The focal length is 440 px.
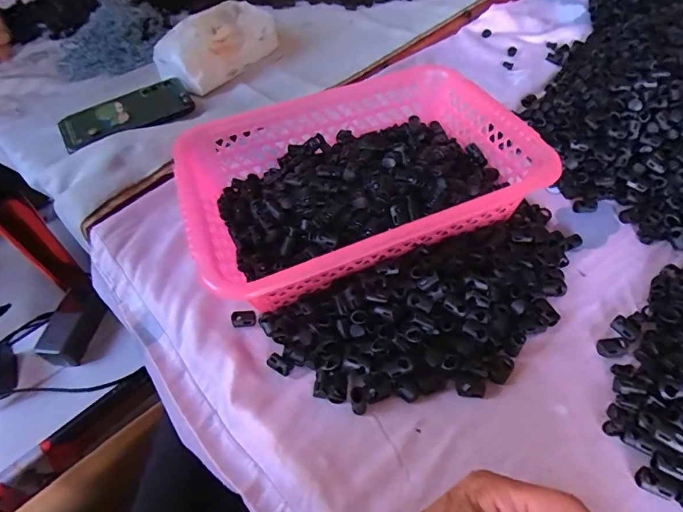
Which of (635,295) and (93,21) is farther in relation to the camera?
(93,21)

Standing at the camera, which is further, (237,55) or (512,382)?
(237,55)

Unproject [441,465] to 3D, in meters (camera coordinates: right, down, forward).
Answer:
(0.065, 0.137, 0.288)

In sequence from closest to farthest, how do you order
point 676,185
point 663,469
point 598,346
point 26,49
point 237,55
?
point 663,469, point 598,346, point 676,185, point 237,55, point 26,49

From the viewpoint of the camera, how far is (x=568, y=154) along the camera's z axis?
0.462 meters

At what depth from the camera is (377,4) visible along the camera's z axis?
73.4cm

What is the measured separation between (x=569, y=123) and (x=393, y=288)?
11.62 inches

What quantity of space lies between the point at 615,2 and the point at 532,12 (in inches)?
5.22

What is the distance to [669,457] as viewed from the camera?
276 millimetres

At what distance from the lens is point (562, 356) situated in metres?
0.331

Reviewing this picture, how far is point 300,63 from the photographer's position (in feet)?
2.138

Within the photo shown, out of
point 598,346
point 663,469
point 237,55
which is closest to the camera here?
point 663,469

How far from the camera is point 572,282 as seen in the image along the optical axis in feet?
1.216

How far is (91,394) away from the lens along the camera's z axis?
69.5 cm

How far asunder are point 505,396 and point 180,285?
28.3 centimetres

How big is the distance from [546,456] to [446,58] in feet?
1.681

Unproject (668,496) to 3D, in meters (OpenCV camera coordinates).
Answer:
(0.197, 0.144, 0.264)

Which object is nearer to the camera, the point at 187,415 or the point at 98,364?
the point at 187,415

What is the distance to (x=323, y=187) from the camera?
378mm

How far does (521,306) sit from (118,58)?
2.123 feet

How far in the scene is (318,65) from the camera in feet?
2.190

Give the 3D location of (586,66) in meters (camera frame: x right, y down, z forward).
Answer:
(0.304, -0.236, 0.535)

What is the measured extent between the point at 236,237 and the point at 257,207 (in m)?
0.033
